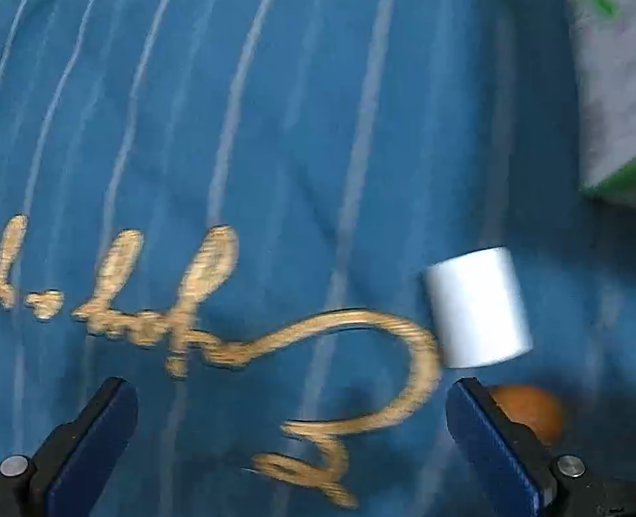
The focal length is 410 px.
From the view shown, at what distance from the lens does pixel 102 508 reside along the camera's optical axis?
0.623ft

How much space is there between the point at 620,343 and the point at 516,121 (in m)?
0.12

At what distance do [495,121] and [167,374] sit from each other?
20.8 cm

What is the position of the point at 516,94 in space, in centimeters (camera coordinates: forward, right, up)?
(17.7, 10.2, 8.3)

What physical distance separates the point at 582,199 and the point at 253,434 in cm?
19.7

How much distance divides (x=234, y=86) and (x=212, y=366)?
0.15 meters

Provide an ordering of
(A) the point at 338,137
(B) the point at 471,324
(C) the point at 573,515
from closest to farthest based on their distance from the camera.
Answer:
1. (C) the point at 573,515
2. (B) the point at 471,324
3. (A) the point at 338,137

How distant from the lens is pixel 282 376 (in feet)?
0.60

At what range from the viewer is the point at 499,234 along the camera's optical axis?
0.565 ft

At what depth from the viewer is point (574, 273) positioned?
16.3cm

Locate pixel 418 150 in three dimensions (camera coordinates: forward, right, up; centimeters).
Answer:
(18.3, 4.8, 5.0)

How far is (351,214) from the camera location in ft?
0.61

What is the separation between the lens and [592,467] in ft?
0.49

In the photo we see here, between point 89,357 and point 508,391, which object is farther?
point 89,357

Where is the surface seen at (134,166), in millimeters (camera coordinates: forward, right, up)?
(206, -102, 52)

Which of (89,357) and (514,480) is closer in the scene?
(514,480)

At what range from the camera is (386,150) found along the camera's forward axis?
7.30 inches

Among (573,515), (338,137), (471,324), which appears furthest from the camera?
(338,137)

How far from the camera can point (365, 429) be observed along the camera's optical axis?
0.570ft

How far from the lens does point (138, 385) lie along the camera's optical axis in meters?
0.19

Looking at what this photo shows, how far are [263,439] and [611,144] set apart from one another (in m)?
0.21

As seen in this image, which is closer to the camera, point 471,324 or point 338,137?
point 471,324

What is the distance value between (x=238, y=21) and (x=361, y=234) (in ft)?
0.47
